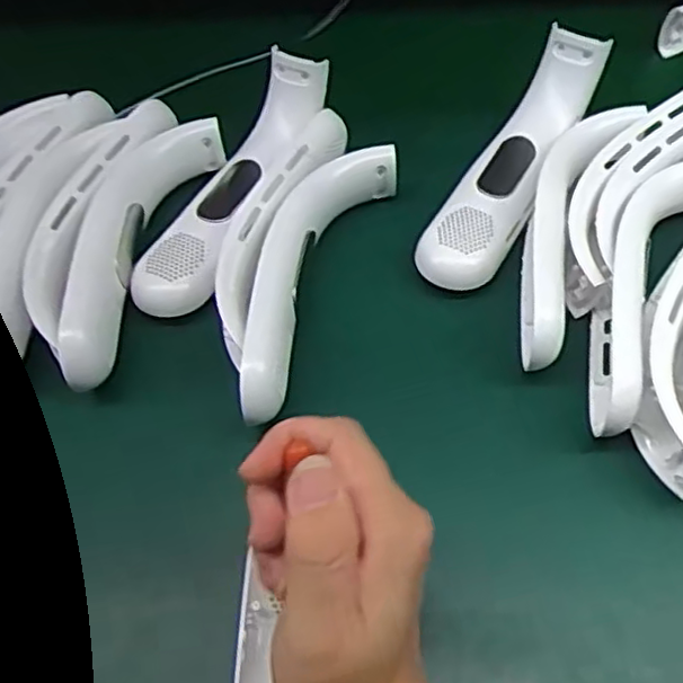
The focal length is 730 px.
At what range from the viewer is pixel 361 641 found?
23.4 cm

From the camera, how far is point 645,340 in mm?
386

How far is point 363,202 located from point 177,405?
0.183 meters

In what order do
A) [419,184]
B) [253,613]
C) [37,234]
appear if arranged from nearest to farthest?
1. [253,613]
2. [37,234]
3. [419,184]

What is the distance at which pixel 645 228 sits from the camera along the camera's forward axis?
0.434m

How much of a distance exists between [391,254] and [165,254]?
0.144 meters

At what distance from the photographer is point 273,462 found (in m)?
0.269

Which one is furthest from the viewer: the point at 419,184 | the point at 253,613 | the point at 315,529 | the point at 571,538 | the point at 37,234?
the point at 419,184

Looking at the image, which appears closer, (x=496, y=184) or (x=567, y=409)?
(x=567, y=409)

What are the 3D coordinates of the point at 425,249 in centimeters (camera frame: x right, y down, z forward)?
(5.3, -5.7, 45.4)

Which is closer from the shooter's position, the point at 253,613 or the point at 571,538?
the point at 253,613

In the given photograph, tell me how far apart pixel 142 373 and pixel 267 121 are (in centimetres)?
19.9

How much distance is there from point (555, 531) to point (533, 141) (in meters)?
0.265

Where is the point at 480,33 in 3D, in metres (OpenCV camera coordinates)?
(0.123, -0.272, 0.639)

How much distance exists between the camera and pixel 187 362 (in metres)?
0.435

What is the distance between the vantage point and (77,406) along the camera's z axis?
43.3cm

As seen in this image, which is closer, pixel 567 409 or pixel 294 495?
pixel 294 495

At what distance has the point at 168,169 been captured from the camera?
48.8 cm

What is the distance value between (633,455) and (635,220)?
0.461 ft

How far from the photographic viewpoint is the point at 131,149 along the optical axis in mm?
472

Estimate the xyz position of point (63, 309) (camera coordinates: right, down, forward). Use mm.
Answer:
(-159, -18, 415)

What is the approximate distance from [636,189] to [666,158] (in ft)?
0.104

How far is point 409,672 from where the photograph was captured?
25.4cm
